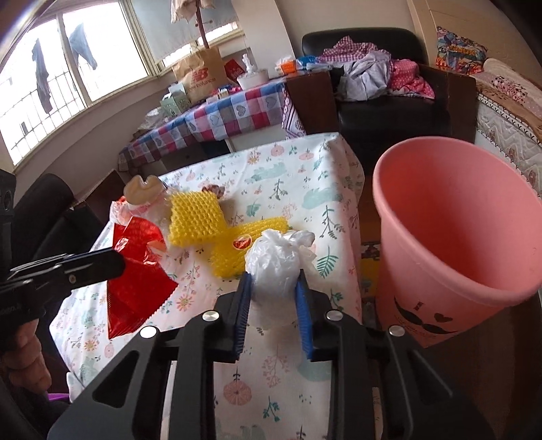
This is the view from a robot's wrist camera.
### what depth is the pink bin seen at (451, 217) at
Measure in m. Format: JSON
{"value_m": 0.230}

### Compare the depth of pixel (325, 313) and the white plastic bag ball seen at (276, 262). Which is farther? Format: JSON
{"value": "white plastic bag ball seen at (276, 262)"}

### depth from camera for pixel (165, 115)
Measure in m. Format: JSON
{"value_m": 1.225}

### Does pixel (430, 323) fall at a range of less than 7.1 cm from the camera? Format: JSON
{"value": false}

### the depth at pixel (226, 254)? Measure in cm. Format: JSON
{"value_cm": 19.3}

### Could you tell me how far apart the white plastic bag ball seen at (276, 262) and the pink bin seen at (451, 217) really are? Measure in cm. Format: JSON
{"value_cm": 29.6}

